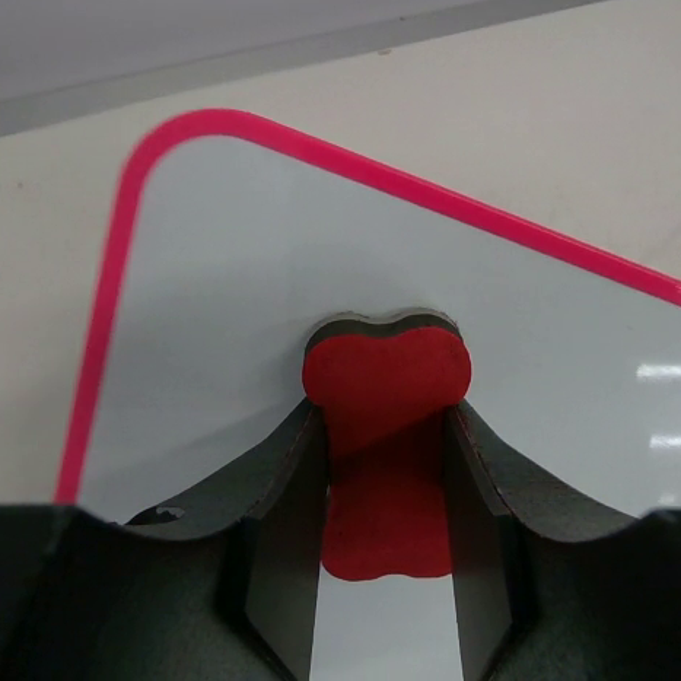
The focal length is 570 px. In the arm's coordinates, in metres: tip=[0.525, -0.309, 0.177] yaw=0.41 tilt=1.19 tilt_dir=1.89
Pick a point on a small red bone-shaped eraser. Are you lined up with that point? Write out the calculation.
Small red bone-shaped eraser: at (387, 368)
Spot straight below the gripper: (386, 405)
Offset right in the image ~ -0.004 m
Offset up in the image ~ 0.005 m
Image right, in the arm's axes = (cos(yaw), sin(yaw)) = (cos(0.41), sin(0.41)) = (0.917, 0.399)
Image up, in the arm's axes = (-sin(yaw), cos(yaw)) = (-0.399, 0.917)
Move = offset right * image right + offset up * image up = -0.004 * (0.917, 0.399) + 0.005 * (-0.399, 0.917) = (-0.006, 0.003) m
Target = tip + move = (0.525, -0.309) + (-0.006, 0.003) = (0.519, -0.306) m
Distance to move = sqrt((-0.006)**2 + 0.003**2) = 0.007 m
Lined up (within 0.02 m)? 0.007 < 0.02, so yes
